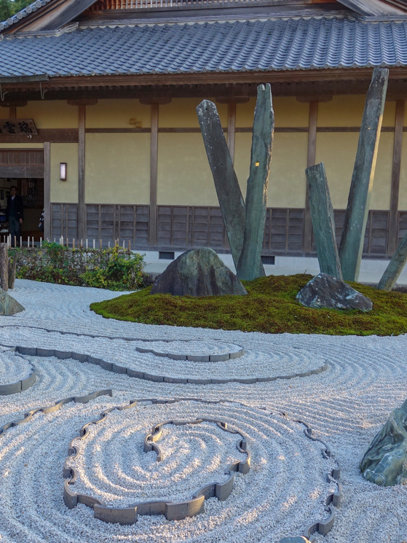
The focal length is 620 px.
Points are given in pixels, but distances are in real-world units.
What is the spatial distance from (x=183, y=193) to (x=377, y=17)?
5.42 metres

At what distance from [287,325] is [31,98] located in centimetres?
866

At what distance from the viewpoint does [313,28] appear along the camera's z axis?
518 inches

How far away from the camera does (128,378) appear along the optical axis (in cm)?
538

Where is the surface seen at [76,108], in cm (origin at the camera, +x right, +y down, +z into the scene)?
(-277, -354, 1341)

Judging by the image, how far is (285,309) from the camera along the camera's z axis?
8.10m

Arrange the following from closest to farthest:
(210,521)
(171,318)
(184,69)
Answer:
(210,521)
(171,318)
(184,69)

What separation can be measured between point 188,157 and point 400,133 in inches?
166

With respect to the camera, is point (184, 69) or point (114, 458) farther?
point (184, 69)

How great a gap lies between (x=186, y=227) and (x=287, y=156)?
2524 millimetres

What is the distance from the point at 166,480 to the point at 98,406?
1353mm

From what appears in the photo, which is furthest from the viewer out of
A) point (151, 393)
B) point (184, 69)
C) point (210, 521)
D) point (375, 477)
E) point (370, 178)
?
point (184, 69)

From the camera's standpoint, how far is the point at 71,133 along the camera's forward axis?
13460 mm

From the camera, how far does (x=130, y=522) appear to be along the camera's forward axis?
2.89m

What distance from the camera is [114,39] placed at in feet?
45.3

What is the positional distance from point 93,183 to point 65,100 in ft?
6.15

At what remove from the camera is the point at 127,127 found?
1322 centimetres

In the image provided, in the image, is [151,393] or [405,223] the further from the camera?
[405,223]

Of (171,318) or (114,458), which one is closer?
(114,458)

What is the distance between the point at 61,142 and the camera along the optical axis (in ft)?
44.3

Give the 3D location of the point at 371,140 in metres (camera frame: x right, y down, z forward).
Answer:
(2.53, -1.97, 9.42)

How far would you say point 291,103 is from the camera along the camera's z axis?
493 inches

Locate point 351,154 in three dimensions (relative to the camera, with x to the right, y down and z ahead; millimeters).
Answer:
(2936, -2313, 12441)
